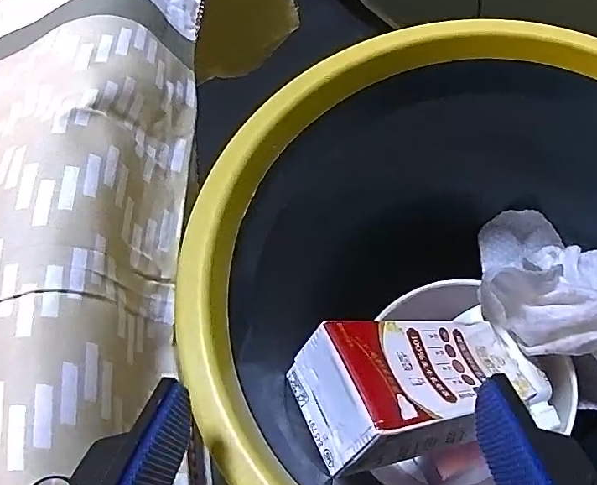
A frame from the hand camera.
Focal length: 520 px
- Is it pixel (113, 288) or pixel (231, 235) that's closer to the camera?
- Pixel (113, 288)
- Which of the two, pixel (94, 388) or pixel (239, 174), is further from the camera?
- Pixel (239, 174)
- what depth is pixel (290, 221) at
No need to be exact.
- Approximately 0.22 m
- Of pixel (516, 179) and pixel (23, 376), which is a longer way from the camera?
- Pixel (516, 179)
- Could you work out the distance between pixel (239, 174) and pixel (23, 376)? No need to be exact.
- Approximately 0.11 m
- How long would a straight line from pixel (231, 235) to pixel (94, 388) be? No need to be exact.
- Approximately 0.08 m
